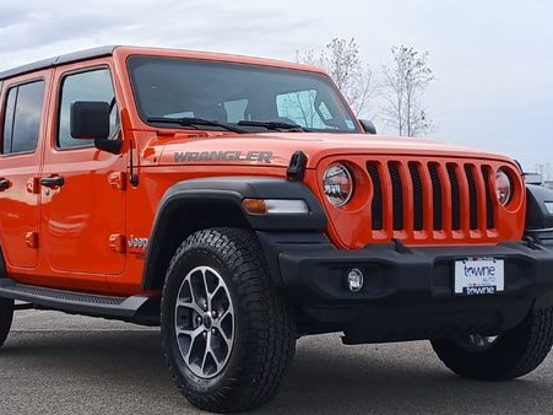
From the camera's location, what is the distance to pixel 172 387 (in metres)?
6.04

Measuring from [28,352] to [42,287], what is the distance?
0.93 metres

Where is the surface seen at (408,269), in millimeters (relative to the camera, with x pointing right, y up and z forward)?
(612, -286, 4863)

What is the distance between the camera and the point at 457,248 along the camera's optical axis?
5.19 metres

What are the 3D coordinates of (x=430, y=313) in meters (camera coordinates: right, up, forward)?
(0.75, -0.51, 5.08)

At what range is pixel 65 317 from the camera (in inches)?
393

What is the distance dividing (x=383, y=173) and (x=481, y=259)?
2.10ft

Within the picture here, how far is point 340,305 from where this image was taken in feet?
15.9

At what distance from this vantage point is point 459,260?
5.05m

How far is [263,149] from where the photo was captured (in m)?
5.20

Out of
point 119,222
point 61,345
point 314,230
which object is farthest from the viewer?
point 61,345

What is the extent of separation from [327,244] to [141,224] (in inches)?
52.7

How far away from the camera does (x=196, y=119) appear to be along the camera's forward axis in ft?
20.3

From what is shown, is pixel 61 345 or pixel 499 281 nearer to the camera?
pixel 499 281

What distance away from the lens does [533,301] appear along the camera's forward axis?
547cm

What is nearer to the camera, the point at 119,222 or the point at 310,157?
the point at 310,157

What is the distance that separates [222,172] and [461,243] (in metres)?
1.25

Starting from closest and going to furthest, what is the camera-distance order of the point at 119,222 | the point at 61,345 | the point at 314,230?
the point at 314,230, the point at 119,222, the point at 61,345

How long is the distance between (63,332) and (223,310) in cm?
402

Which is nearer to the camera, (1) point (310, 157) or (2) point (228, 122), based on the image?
(1) point (310, 157)

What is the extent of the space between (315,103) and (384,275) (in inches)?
89.6

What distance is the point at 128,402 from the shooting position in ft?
18.3

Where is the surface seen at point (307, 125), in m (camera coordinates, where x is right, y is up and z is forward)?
(0.19, 0.51, 6.58)
